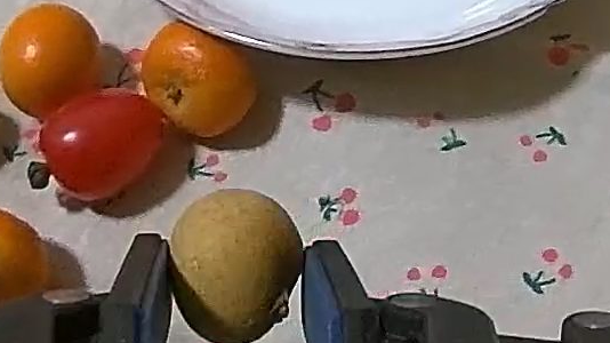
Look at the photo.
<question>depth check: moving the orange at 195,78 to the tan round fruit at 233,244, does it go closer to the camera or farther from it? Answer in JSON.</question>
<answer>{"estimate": "closer"}</answer>
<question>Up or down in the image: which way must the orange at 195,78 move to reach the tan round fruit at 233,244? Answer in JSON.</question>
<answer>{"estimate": "down"}</answer>
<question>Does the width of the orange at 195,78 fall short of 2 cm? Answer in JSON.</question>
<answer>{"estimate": false}</answer>
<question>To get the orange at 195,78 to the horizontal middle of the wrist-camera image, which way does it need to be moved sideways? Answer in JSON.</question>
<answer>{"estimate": "right"}</answer>
